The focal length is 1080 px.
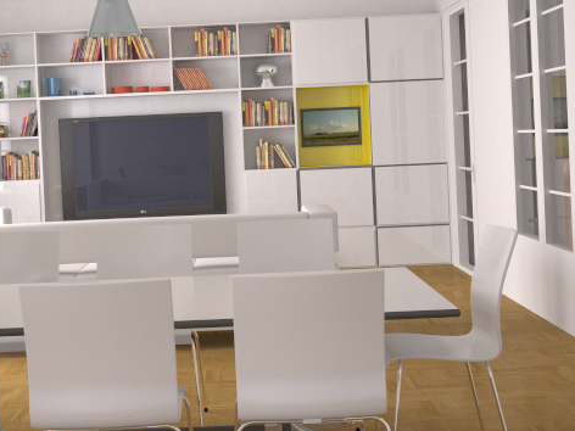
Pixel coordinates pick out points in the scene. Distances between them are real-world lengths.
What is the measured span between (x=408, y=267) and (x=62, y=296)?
7.64 m

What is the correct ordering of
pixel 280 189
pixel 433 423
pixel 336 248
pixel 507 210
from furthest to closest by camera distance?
pixel 280 189, pixel 507 210, pixel 336 248, pixel 433 423

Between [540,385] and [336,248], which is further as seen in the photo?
[336,248]

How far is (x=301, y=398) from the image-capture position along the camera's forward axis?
11.3ft

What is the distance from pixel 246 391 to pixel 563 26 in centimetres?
434

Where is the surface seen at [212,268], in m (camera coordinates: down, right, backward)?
(0.34, -0.48, -6.92)

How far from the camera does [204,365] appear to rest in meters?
6.47

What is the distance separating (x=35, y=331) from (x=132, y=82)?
770 cm

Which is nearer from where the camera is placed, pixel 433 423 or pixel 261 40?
pixel 433 423

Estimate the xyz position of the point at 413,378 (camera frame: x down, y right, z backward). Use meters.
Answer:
(0.88, 0.68, -5.98)

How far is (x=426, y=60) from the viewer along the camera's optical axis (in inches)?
420

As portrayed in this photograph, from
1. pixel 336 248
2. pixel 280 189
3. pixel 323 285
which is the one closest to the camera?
pixel 323 285

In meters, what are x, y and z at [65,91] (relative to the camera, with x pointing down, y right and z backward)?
(-1.25, -2.26, -10.82)

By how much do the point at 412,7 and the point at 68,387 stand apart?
27.2 feet

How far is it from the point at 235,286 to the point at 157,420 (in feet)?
1.65

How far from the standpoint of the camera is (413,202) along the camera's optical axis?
10756mm

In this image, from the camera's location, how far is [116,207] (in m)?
10.8

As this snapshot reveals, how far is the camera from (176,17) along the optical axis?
10.9 metres

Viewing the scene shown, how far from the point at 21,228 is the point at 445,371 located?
278 centimetres

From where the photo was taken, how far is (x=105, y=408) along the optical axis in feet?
11.2

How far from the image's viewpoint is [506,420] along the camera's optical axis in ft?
16.6

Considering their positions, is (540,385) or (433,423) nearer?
(433,423)

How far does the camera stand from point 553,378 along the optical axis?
5876 millimetres
